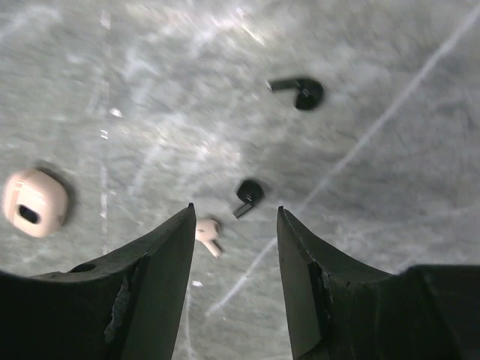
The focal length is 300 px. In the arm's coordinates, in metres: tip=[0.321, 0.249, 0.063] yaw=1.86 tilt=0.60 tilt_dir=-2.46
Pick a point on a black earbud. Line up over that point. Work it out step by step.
Black earbud: pixel (250, 193)
Going straight down, the gripper lands at: (256, 184)
Error right in the picture: about -0.002 m
Error up in the picture: about -0.005 m
Picture right, in the arm's axes = (cos(yaw), sin(yaw)) = (cos(1.86), sin(1.86)) = (-0.285, 0.958)
Picture up, in the arm's axes = (-sin(yaw), cos(yaw)) = (-0.958, -0.285)
Move = error right * picture right + error up * picture up = -0.002 * (-0.285, 0.958) + (-0.005) * (-0.958, -0.285) = (0.005, 0.000) m
Target = tip + move = (0.321, 0.249) + (0.005, 0.000) = (0.326, 0.249) m
Distance to move = sqrt(0.005^2 + 0.000^2) = 0.005 m
Lined up before moving (within 0.02 m)? 0.005 < 0.02, so yes
